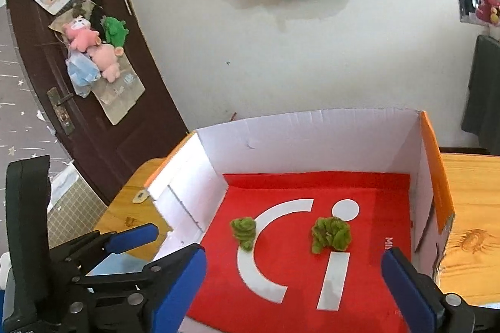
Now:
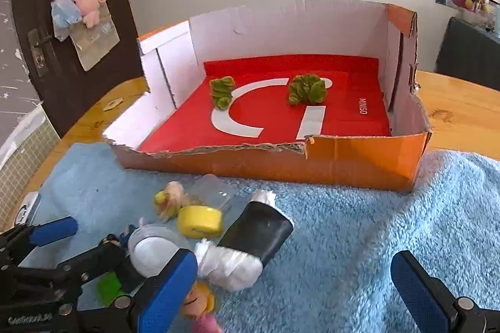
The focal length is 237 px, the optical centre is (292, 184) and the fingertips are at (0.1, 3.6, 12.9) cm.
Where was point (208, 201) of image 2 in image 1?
out of view
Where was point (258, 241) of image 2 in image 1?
out of view
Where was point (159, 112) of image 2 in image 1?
[186, 244]
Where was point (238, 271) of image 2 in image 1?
out of view
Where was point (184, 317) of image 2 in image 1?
out of view
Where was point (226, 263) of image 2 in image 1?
out of view
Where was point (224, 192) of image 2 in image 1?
out of view
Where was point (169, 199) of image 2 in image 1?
out of view
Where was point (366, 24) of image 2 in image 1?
[395, 136]
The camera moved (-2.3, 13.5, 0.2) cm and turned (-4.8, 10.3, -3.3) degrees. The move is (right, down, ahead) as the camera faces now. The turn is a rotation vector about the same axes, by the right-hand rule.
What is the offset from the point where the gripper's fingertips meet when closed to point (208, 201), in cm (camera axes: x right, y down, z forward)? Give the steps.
Match in image 1: out of view, so can't triangulate
Estimated depth ≈ 14.6 cm
Right of the camera ≈ -5.5 cm
Down from the camera ≈ 1.1 cm
From the fingertips = (right, down, depth) - fingertips = (-5.5, 1.1, 14.6) - (0.1, 3.6, 12.9) = (-5.6, -2.5, 1.7) cm
Between the fingers? no
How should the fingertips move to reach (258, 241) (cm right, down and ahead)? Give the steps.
Match in image 1: out of view, so can't triangulate
Estimated depth ≈ 12.8 cm
Right of the camera = (x - centre x) · depth / focal length = (258 - 292) · 12.8 / 237 = -1.8 cm
Down from the camera = (y - centre y) · depth / focal length = (241 - 184) · 12.8 / 237 = 3.1 cm
From the fingertips = (right, down, depth) - fingertips = (-1.8, 3.1, 12.8) - (0.1, 3.6, 12.9) = (-1.9, -0.5, -0.1) cm
Between the fingers? maybe
